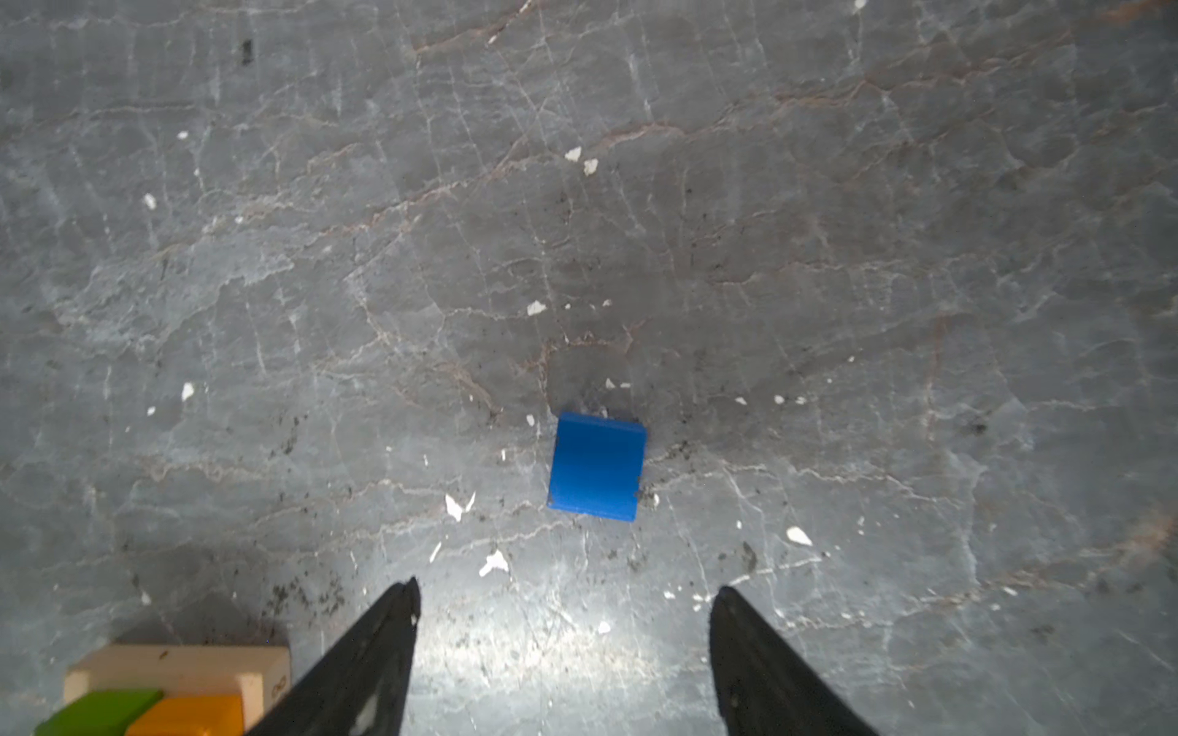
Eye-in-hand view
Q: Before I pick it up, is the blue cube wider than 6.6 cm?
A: No
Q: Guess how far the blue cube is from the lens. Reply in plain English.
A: Looks like 13.7 cm.
